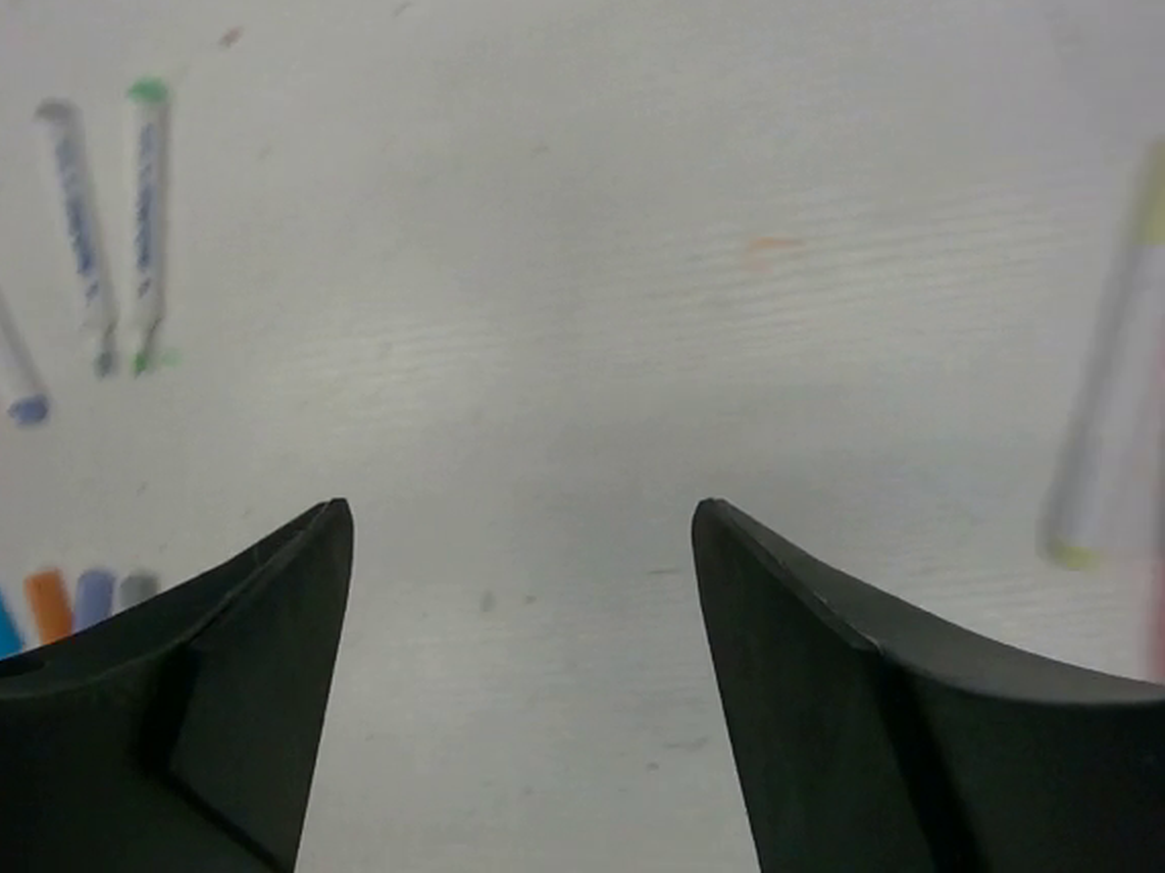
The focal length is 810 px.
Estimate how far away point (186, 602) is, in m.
0.096
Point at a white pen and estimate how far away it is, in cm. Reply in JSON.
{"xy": [60, 123], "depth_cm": 32.3}
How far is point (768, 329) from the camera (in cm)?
25.3
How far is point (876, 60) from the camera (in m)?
0.243
